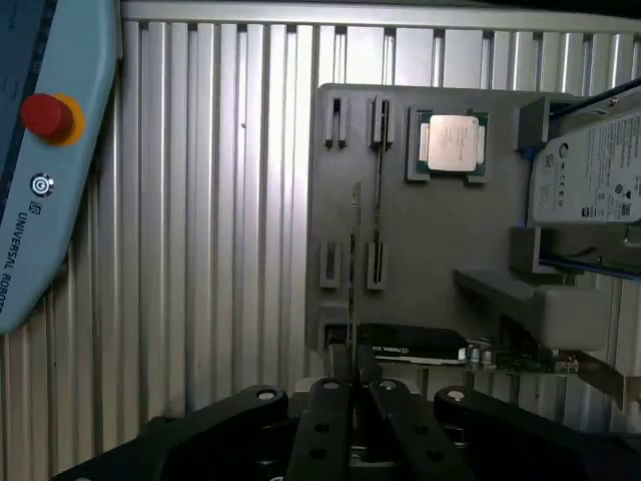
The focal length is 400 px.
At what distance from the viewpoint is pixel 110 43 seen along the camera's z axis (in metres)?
0.283

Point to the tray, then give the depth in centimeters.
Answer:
(441, 230), 31.8 centimeters

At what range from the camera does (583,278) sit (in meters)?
0.327

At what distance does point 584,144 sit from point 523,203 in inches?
2.94

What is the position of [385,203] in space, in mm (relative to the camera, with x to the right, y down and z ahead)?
(52, -33, 317)

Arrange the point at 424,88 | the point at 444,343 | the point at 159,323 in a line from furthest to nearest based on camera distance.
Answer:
the point at 159,323 > the point at 424,88 > the point at 444,343

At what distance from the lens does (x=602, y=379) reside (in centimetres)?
21.9

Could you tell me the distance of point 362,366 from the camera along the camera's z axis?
0.439ft

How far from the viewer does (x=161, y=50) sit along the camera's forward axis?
31.8cm

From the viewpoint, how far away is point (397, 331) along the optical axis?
0.906 ft

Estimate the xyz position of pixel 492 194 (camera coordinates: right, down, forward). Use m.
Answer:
(0.139, -0.040, 0.316)

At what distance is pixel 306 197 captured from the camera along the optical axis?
0.325 m

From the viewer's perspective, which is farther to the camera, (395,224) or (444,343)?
(395,224)

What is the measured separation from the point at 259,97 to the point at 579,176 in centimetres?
23.9

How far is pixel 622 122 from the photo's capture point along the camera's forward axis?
0.713ft

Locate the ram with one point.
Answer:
[353,252]

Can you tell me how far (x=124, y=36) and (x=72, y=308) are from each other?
0.230 meters

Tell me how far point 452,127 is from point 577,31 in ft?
0.447
